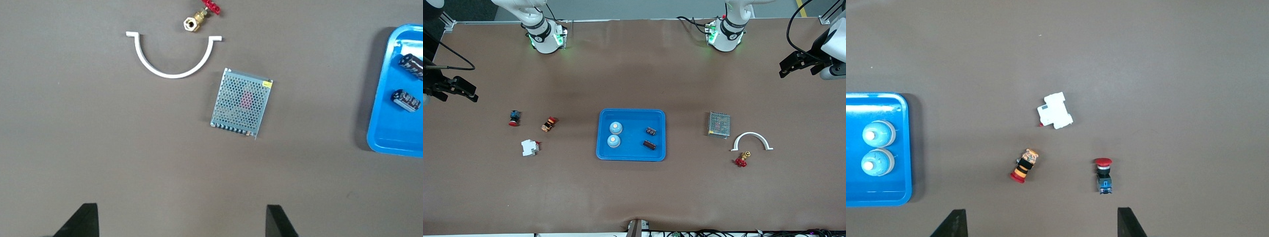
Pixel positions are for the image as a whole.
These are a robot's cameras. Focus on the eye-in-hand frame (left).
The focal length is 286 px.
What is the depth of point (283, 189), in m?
0.652
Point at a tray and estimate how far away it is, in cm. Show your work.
Location: (389, 132)
Edges: (399, 26), (399, 155)
Size in the image = 155 − 26 = 129 px
Actual size ≈ 26.3 cm
Distance from the camera = focal length × actual size / size in the image = 286 × 26.3 / 129 = 58.3 cm
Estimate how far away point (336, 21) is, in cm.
58.3
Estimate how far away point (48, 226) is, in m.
0.701
